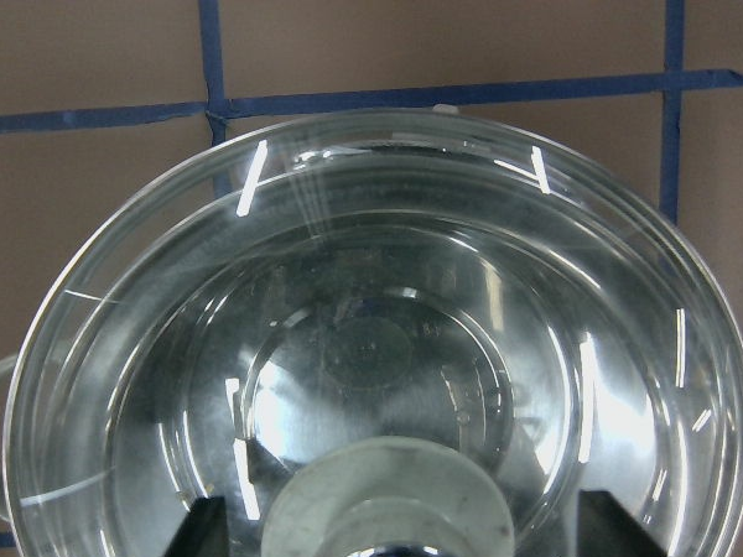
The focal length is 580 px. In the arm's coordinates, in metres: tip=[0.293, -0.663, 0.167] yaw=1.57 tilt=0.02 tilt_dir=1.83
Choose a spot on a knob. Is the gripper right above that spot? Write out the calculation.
Knob: at (383, 521)
Going straight down, the gripper lands at: (398, 505)
Error right in the image ≈ -0.005 m
Error up in the image ≈ 0.005 m (measured parallel to the ground, though from here the point appears below the landing spot)
Image right, in the arm's axes = (cos(yaw), sin(yaw)) = (cos(1.57), sin(1.57)) = (0.001, 1.000)
Image up, in the arm's axes = (-sin(yaw), cos(yaw)) = (-1.000, 0.001)
Move = error right × image right + error up × image up = -0.005 × (0.001, 1.000) + 0.005 × (-1.000, 0.001) = (-0.005, -0.005) m
Target = tip + move = (0.293, -0.663) + (-0.005, -0.005) = (0.288, -0.668) m
Length of the move = √((-0.005)² + (-0.005)²) = 0.007 m
Lined up (within 0.02 m)? 0.007 < 0.02, so yes
